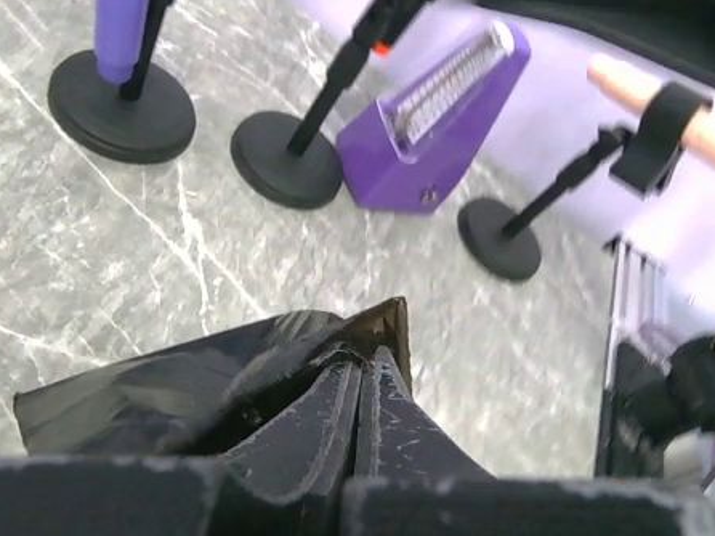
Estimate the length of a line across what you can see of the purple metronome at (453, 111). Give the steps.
Physical size: about 20.8 cm
Endpoints: (356, 198), (529, 45)
Apparent size = sqrt((529 - 356)^2 + (198 - 45)^2) = 231 px
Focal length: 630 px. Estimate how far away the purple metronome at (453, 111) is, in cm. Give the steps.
Distance from the camera = focal length * physical size / apparent size = 630 * 20.8 / 231 = 56.7 cm
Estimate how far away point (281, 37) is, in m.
0.700
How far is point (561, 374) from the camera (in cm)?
65.1
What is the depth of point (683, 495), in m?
0.034
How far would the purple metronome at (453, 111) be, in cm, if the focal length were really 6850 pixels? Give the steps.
Distance from the camera = focal length * physical size / apparent size = 6850 * 20.8 / 231 = 616.8 cm
